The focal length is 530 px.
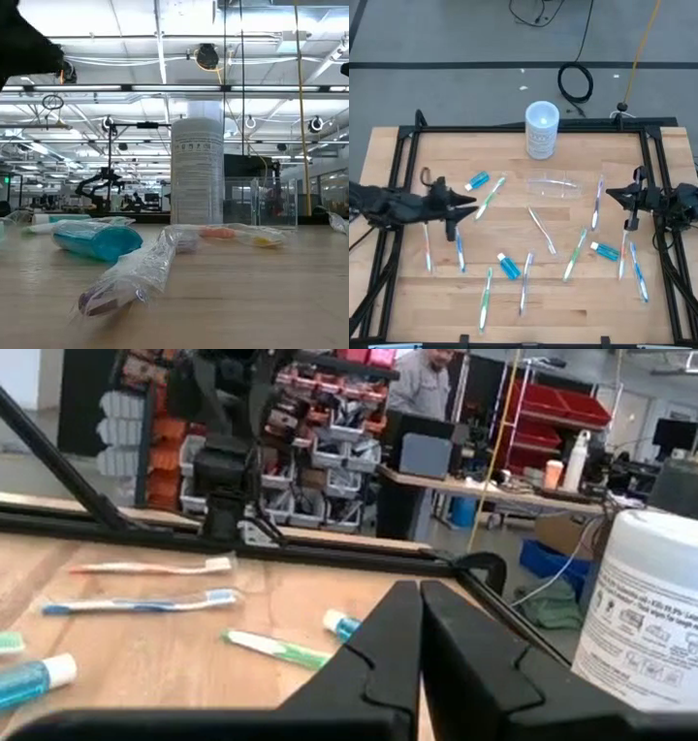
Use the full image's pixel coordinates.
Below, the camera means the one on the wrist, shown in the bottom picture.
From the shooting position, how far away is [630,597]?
322 mm

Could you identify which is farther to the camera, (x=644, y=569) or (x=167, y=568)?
(x=167, y=568)

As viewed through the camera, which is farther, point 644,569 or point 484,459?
point 484,459

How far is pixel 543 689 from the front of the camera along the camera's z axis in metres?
0.06

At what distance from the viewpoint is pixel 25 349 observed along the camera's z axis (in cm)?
445.0

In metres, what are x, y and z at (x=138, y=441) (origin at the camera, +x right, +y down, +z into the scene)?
(-1.039, -0.514, 2.616)

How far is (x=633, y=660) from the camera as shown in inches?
12.70

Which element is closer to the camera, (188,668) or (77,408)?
(188,668)

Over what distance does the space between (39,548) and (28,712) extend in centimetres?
33.2

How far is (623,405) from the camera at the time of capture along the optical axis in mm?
5147

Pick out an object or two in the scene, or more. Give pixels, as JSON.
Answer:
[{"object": "person", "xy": [430, 369]}]

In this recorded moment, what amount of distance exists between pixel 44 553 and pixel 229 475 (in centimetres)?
24.0

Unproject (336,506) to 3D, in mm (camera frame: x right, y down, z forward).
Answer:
(-58, -179, 2444)

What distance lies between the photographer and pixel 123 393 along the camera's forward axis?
2.58 m

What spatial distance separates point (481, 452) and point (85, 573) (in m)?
2.44

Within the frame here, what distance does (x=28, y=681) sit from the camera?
1.266 feet

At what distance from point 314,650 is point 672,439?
5.40 m

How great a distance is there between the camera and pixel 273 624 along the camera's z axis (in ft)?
1.90
